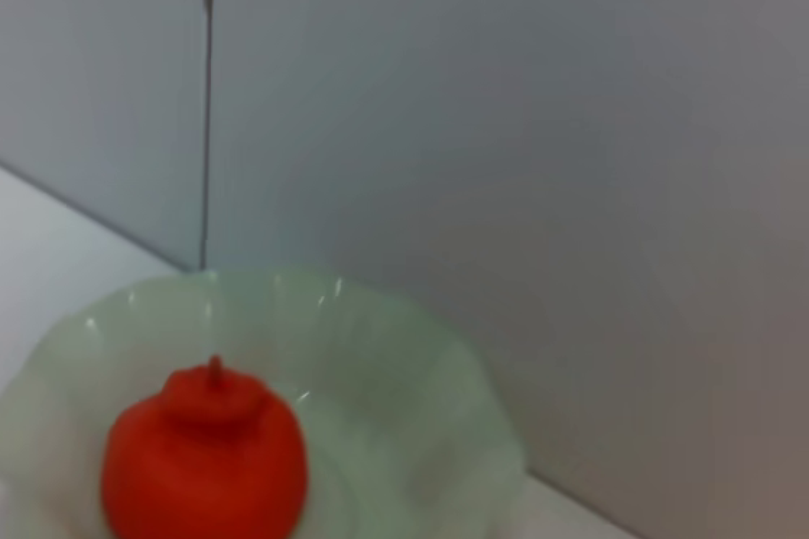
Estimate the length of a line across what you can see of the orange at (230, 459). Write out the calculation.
True span ~ 8.4 cm
Edge pixels: (104, 459), (306, 459)
Span in pixels = 306 - 104 = 202 px
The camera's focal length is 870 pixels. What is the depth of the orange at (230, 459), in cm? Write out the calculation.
Distance from the camera = focal length * true span / span in pixels = 870 * 8.4 / 202 = 36.2 cm
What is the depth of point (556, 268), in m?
0.38
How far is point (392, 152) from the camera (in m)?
0.41
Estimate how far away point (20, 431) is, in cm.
35.0
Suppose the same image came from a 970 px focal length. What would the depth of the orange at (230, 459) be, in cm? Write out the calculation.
Distance from the camera = focal length * true span / span in pixels = 970 * 8.4 / 202 = 40.3 cm
